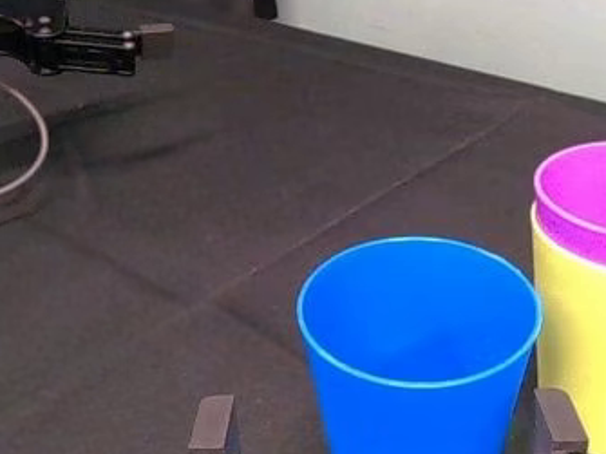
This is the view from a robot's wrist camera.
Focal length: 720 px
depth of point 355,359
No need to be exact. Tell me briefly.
Point 355,359 sits 22 cm from the camera.
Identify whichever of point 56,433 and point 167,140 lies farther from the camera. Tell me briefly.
Between point 167,140 and point 56,433, the one that lies farther from the camera is point 167,140.
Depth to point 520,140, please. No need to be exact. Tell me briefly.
The camera is separated from point 520,140 by 46 cm.
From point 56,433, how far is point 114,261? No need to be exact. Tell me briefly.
The real-world distance between point 56,433 and point 114,261 is approximately 11 cm.
